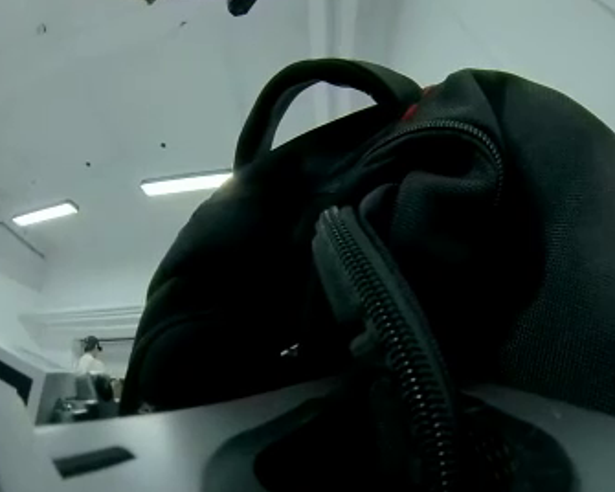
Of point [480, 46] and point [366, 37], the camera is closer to point [480, 46].
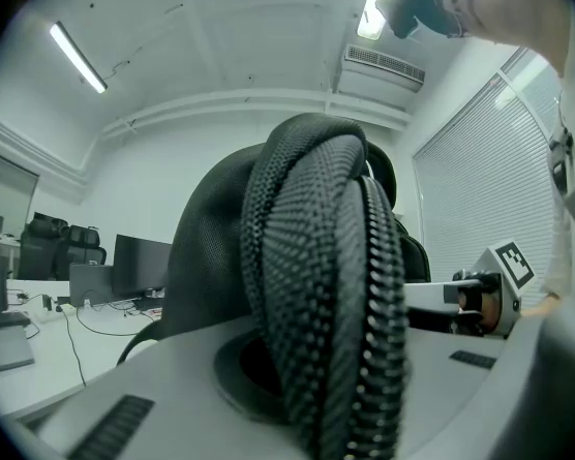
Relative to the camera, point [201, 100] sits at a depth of 1.37 m.
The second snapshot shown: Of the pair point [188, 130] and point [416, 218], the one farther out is point [188, 130].
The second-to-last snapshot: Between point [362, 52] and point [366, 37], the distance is 0.11 m.
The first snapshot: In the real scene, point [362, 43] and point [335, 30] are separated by 0.37 m, point to point.
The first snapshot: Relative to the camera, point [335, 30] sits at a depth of 1.40 m.
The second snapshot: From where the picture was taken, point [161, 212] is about 1.59 m away.
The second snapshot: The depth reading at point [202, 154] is 1.71 m.
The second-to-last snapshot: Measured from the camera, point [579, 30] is 0.27 m away.
